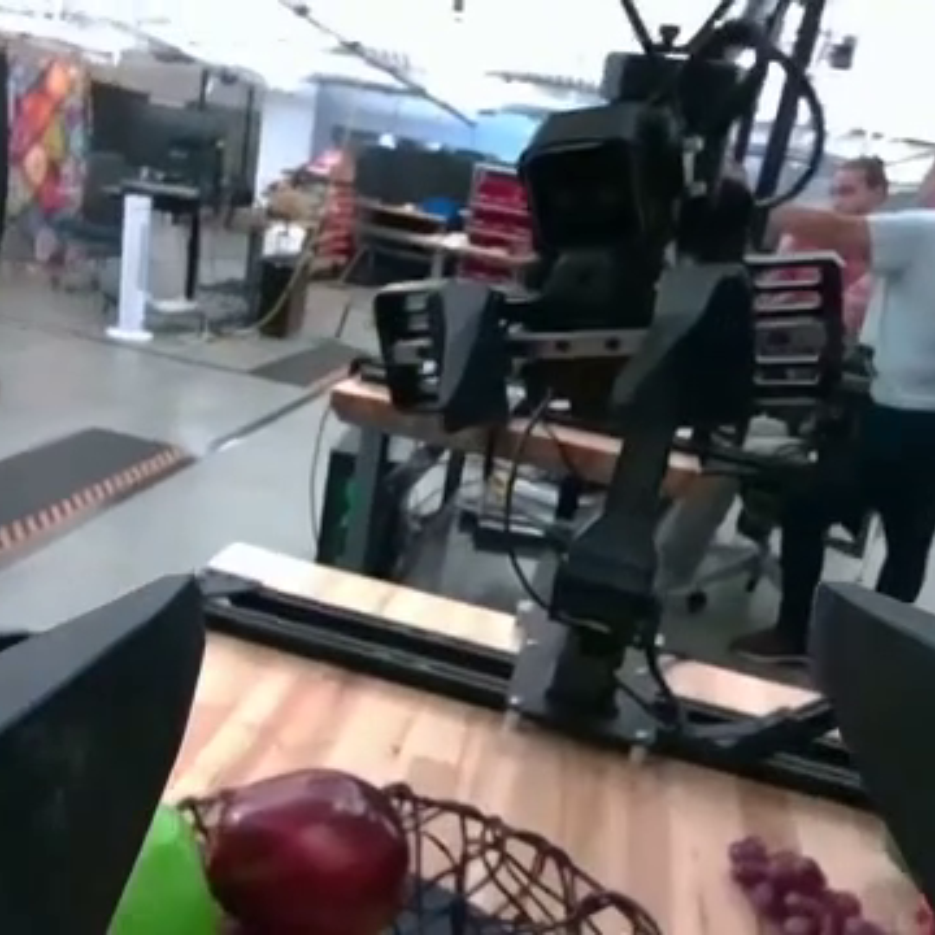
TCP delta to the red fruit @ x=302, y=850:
left by 7.2 centimeters / down by 21.2 centimeters / forward by 17.8 centimeters
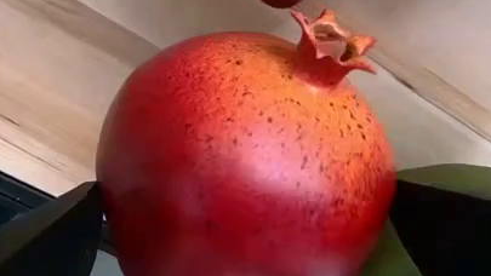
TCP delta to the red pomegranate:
left by 0.3 centimeters / up by 1.9 centimeters / back by 2.5 centimeters
